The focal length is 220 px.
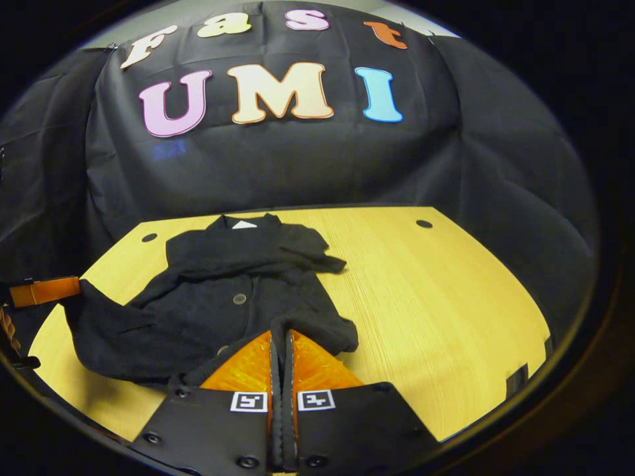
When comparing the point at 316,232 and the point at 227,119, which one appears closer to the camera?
the point at 316,232

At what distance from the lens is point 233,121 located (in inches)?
23.90

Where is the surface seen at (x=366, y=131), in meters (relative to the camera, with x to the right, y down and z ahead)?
(0.195, -0.439, 0.700)

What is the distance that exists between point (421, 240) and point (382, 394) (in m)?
0.49

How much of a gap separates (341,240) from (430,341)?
1.032ft

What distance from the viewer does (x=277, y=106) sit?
0.61m

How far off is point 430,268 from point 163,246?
61.7 cm

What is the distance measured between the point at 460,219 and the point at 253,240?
3.345 ft

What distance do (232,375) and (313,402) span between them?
0.146ft

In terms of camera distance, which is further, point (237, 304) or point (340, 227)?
point (340, 227)

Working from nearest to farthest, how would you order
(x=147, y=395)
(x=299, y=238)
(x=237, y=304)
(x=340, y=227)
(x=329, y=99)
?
(x=147, y=395)
(x=237, y=304)
(x=299, y=238)
(x=340, y=227)
(x=329, y=99)

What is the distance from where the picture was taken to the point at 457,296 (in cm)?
31.9

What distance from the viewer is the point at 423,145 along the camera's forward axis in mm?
753

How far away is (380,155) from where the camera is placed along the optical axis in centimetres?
75.4

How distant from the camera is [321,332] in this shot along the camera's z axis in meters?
0.16

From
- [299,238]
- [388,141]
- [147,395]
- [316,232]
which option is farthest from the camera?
[388,141]

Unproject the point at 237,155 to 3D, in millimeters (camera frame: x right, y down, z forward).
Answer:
(-258, -329, 668)

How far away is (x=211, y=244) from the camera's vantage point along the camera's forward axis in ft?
1.24

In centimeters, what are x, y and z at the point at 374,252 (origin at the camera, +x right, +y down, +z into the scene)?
(12.0, 3.2, 45.0)

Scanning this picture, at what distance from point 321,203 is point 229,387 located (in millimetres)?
779

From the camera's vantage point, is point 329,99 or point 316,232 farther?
point 329,99

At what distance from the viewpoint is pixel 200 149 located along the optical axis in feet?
2.06

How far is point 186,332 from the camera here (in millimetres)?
229
